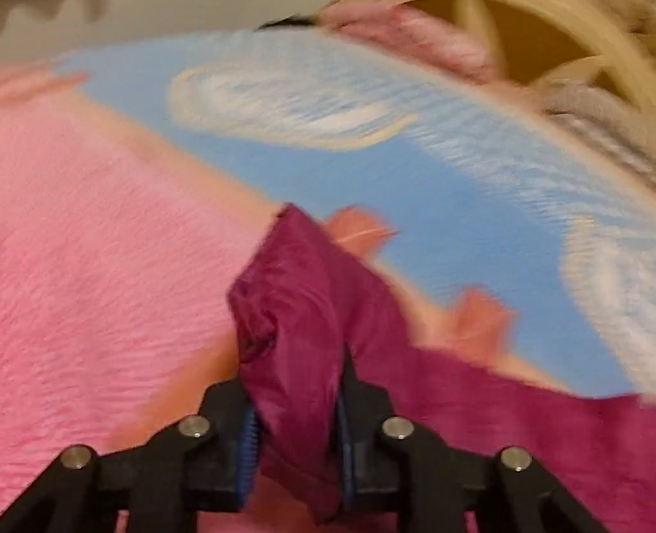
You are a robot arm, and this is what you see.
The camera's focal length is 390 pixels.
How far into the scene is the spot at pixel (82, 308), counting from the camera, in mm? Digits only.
191
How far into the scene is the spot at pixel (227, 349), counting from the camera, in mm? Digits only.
204
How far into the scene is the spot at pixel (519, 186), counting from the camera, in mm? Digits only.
515
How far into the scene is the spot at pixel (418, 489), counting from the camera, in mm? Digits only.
59
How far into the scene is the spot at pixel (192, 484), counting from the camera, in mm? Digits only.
61
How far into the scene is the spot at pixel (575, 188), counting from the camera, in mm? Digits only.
609
